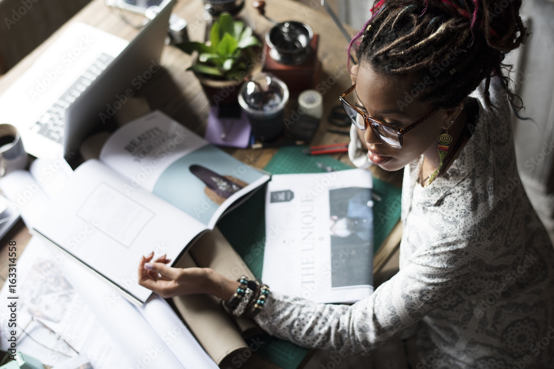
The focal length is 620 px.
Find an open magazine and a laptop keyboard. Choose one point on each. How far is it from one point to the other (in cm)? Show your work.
Open magazine: at (145, 199), depth: about 105.5 cm
Laptop keyboard: at (66, 101), depth: about 121.8 cm
Offset across the image: about 26.9 cm
Depth offset = 121.8 - 105.5 = 16.3 cm
Total distance = sqrt(offset across the image^2 + depth offset^2) = sqrt(26.9^2 + 16.3^2) = 31.5 cm
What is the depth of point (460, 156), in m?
0.919
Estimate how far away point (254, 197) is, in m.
1.120
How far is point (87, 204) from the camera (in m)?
1.054
